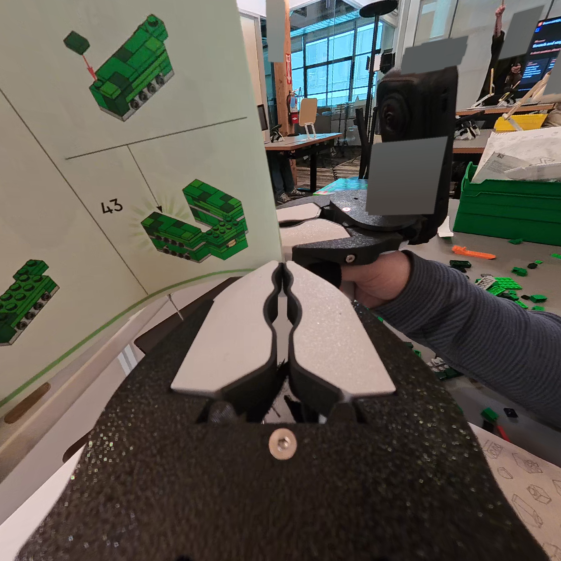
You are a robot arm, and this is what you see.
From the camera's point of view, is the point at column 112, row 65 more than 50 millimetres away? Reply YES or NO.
YES
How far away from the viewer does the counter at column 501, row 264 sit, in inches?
18.4 inches from the camera.
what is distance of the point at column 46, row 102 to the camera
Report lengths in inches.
Looks like 3.9 inches.
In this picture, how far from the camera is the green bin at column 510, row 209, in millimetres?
It's roughly 513 millimetres from the lens.
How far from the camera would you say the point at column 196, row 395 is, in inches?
That's 2.5 inches.
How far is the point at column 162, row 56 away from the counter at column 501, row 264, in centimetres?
The distance is about 61.4 centimetres.
